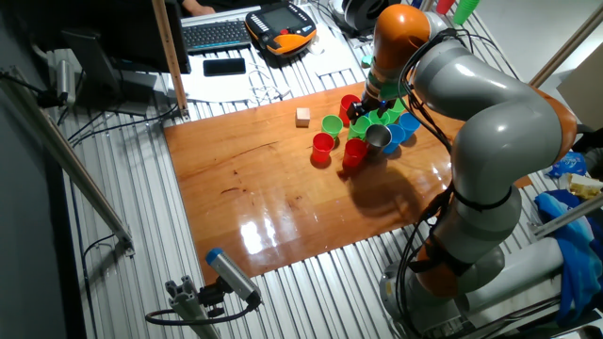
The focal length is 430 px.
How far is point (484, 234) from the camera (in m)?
0.850
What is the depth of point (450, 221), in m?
0.901
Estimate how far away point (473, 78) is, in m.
0.811
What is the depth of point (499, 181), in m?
0.730
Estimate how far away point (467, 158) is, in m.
0.725
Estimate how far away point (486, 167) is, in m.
0.710
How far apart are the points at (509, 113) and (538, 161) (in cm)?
9.3
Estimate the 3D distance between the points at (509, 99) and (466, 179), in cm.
16.7
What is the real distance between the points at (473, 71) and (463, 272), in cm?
42.1
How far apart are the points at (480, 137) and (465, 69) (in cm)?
17.8
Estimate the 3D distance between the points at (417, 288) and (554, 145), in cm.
45.1
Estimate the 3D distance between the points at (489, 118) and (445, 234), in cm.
29.9
